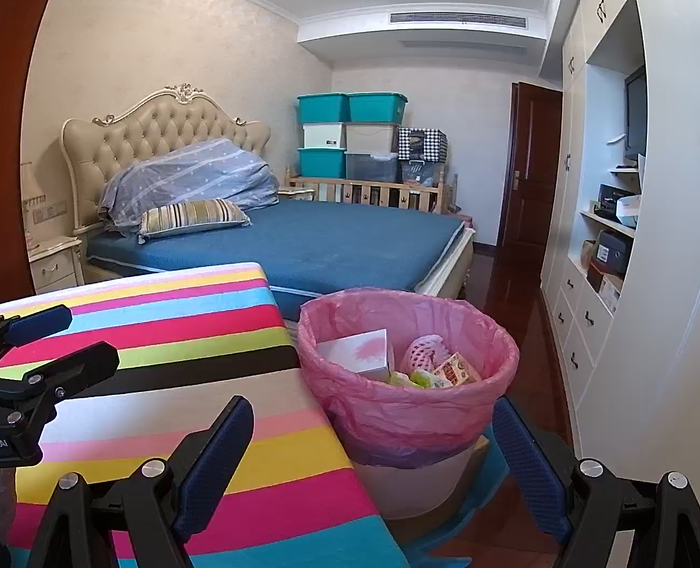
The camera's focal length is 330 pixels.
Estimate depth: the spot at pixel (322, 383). About 0.3m from the camera.
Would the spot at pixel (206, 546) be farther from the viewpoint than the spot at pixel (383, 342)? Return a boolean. false
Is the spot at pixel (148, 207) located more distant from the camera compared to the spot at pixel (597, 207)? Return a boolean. true
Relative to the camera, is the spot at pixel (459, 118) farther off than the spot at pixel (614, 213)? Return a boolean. true
